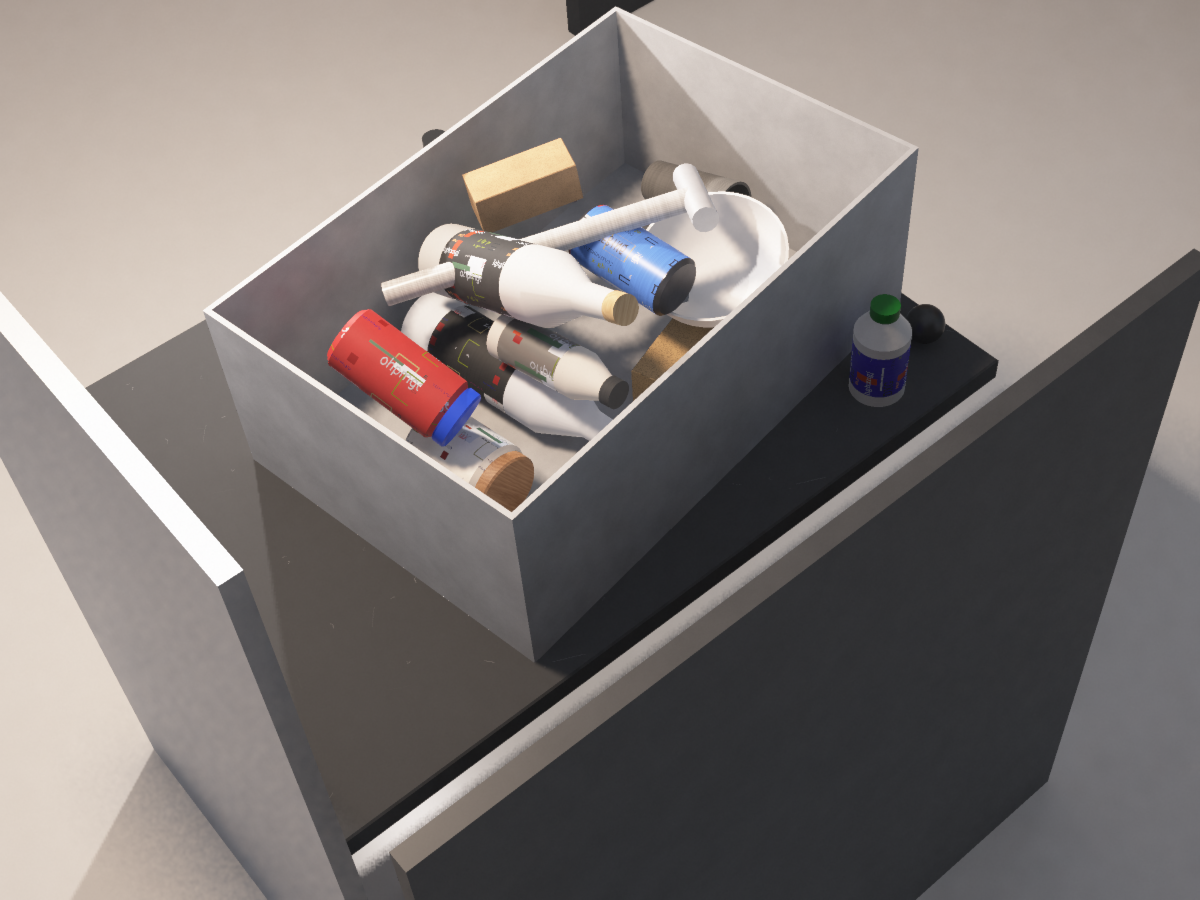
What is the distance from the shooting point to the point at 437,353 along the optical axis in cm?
172.1

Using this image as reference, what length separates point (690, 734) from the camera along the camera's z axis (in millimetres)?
1293

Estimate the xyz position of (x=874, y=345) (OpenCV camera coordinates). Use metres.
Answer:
(0.276, -0.105, 1.648)

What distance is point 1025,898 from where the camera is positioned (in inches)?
81.27

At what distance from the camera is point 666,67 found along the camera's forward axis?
1817mm

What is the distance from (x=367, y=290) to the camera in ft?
5.63

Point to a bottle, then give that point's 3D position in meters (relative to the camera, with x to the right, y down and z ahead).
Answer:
[880, 353], at (0.283, -0.097, 1.650)

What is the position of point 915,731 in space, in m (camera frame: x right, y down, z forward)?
(0.322, 0.287, 1.668)

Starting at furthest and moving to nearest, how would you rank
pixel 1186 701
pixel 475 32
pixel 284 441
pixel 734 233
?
pixel 475 32 > pixel 1186 701 > pixel 734 233 > pixel 284 441

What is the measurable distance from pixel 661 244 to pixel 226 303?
429mm

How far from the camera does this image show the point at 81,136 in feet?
10.35

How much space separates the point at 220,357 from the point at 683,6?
198.1 centimetres

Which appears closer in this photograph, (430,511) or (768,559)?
(430,511)

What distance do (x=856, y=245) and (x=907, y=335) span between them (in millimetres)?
105

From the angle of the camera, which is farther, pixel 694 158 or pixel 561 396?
pixel 694 158

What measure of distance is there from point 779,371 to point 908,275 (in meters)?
1.22

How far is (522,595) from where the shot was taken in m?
1.45

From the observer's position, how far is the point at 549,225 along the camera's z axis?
1916 millimetres
